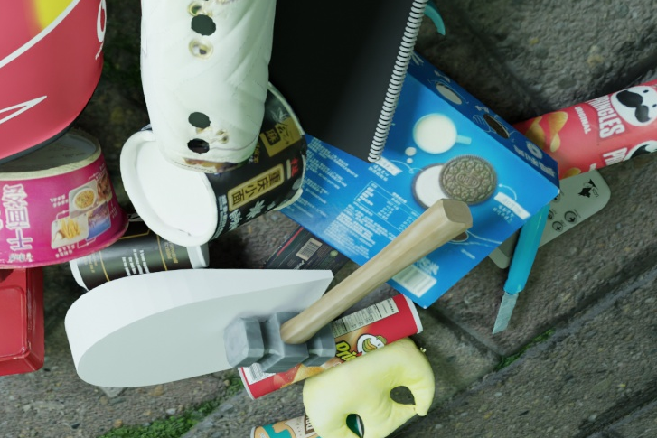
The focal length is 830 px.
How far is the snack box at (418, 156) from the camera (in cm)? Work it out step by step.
Opposite edges: (303, 126), (479, 262)
Actual span across the view ~ 20.9 cm
Apparent span = sqrt((479 - 303)**2 + (262 - 126)**2) = 222 px
Distance from the camera = focal length * actual span / apparent span = 830 * 20.9 / 222 = 78.1 cm
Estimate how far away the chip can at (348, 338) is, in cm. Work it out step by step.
Opposite edges: (243, 381), (417, 309)
Actual span across the view ~ 22.1 cm
Apparent span = sqrt((417 - 243)**2 + (381 - 309)**2) = 188 px
Distance from the camera = focal length * actual span / apparent span = 830 * 22.1 / 188 = 97.6 cm
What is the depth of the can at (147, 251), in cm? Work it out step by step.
Opposite edges: (71, 270), (206, 243)
Actual span across the view ~ 14.0 cm
Apparent span = sqrt((206 - 71)**2 + (270 - 243)**2) = 138 px
Distance from the camera = focal length * actual span / apparent span = 830 * 14.0 / 138 = 84.2 cm
